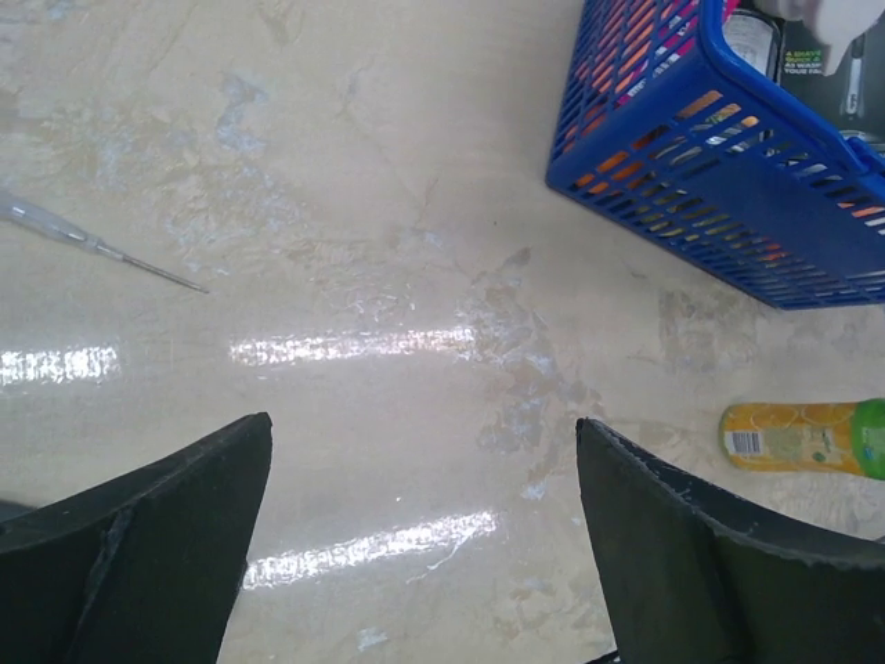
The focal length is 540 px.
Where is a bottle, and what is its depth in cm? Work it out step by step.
Location: (788, 436)
Opposite edges: (801, 404), (801, 471)
Size in the image = 471 - 404 = 67 px
True size ≈ 5.7 cm
Depth = focal length × true size / size in the image = 540 × 5.7 / 67 = 45.9 cm
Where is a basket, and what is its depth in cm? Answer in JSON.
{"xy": [719, 180], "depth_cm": 39.1}
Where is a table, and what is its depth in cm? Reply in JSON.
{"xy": [415, 166], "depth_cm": 42.4}
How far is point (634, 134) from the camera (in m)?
0.371
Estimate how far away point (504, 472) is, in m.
0.417
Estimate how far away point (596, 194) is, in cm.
46.0
